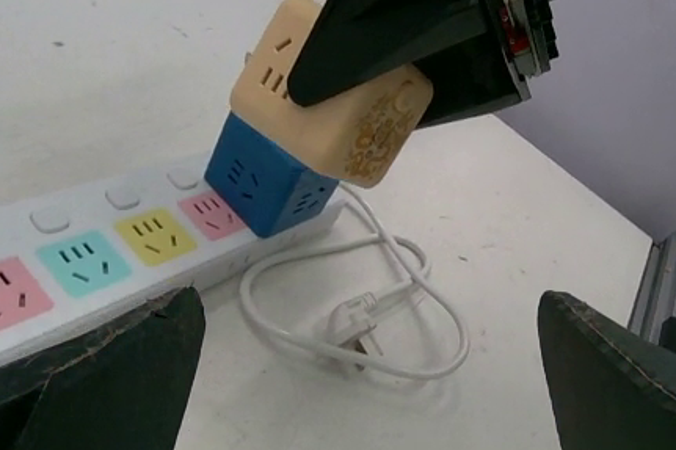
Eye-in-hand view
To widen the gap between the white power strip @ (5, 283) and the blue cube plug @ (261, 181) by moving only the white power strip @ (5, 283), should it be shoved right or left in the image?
left
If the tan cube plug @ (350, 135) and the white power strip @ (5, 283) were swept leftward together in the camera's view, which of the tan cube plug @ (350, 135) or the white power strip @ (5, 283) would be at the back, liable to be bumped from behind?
the tan cube plug
